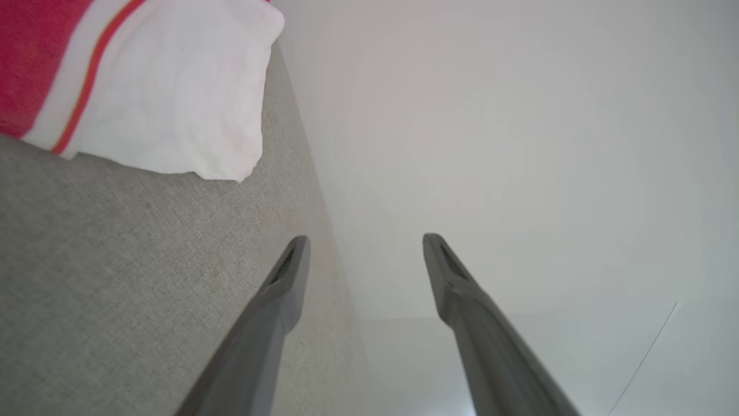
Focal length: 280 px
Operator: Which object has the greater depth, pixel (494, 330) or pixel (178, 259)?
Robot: Pixel (178, 259) is the farther one.
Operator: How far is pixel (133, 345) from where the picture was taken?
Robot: Around 135 mm.
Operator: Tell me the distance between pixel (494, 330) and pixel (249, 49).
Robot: 227 mm
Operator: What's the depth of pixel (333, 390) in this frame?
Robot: The depth is 371 mm.
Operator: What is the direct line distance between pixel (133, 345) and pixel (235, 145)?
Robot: About 131 mm, straight-line.
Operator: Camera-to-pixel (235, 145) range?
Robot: The depth is 203 mm.
